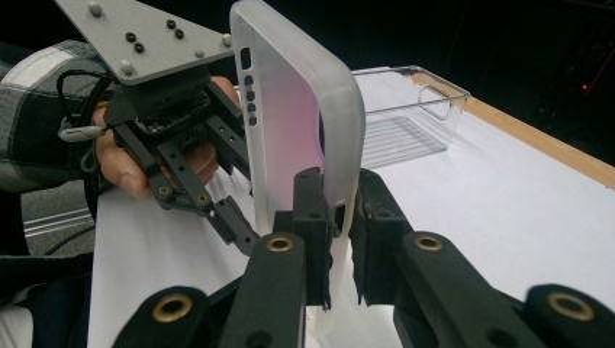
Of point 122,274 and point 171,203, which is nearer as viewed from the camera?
point 171,203

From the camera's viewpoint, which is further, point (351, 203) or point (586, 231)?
point (586, 231)

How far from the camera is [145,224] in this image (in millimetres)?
277

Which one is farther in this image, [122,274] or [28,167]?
[28,167]

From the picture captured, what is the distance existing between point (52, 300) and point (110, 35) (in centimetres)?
27.4

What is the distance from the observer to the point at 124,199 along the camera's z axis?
299 mm

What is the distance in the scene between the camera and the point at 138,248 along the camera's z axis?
0.26m

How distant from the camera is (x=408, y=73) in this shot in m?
0.42

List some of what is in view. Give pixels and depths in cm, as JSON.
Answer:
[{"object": "case", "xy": [405, 123], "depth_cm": 43.6}]

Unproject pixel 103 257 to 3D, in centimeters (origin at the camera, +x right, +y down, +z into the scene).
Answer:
(-16.1, 6.6, 24.8)

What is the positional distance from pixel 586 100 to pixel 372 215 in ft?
7.11

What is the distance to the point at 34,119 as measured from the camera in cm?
25.3

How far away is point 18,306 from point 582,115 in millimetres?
2271

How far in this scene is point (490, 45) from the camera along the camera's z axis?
55.93 inches

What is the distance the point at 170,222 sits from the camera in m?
0.28

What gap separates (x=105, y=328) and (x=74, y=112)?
15.8cm

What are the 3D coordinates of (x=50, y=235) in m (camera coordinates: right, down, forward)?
(-1.065, 0.257, 1.297)

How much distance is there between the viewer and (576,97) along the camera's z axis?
62.94 inches
